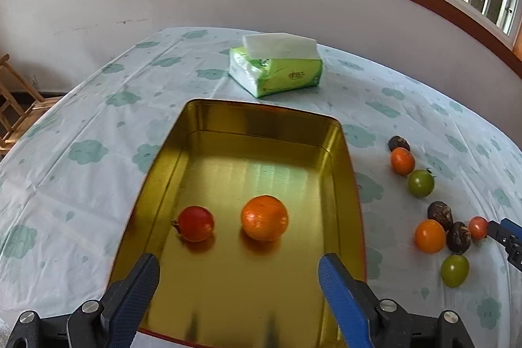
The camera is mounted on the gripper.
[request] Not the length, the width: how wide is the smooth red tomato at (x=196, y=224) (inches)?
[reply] ~1.3 inches.
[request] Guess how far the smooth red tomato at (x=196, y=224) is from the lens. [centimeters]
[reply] ~19.7 centimeters.
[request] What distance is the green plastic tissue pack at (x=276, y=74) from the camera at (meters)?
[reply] ~0.331 meters.
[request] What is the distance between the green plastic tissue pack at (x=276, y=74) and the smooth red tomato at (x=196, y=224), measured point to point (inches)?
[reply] ~10.1 inches.
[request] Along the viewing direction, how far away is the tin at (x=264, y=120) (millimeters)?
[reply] ~271 millimeters.
